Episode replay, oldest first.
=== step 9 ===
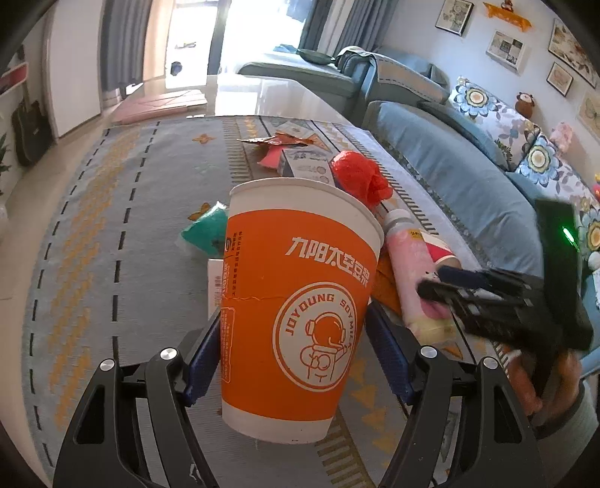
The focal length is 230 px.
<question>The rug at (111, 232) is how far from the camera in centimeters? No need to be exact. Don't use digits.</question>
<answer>twenty centimetres</answer>
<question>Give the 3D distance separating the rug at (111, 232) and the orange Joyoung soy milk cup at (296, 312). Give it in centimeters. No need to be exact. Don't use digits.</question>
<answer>twenty-five centimetres</answer>
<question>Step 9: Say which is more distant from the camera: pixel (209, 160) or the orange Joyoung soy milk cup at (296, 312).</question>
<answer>pixel (209, 160)</answer>
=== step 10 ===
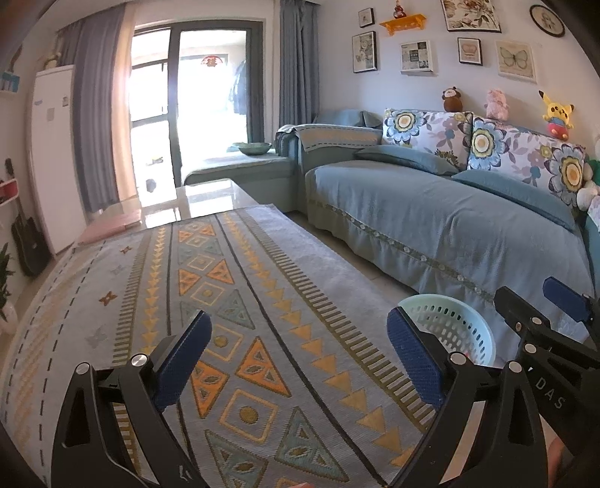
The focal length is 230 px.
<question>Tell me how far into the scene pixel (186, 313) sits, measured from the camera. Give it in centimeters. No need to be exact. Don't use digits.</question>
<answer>twenty-nine centimetres</answer>
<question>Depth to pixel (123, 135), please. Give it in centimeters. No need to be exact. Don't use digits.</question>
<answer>one hundred fifty-seven centimetres</answer>
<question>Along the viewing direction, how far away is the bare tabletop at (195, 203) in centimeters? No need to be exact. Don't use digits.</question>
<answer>seventy-seven centimetres</answer>
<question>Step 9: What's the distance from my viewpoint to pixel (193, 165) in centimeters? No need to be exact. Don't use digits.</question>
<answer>thirty centimetres</answer>
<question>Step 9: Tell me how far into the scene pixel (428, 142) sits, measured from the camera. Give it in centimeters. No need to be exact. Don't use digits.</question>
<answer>eighty-four centimetres</answer>
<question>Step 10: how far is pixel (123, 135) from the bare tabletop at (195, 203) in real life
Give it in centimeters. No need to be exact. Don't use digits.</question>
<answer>one hundred eighty-three centimetres</answer>
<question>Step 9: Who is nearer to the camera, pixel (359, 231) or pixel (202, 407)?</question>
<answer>pixel (359, 231)</answer>
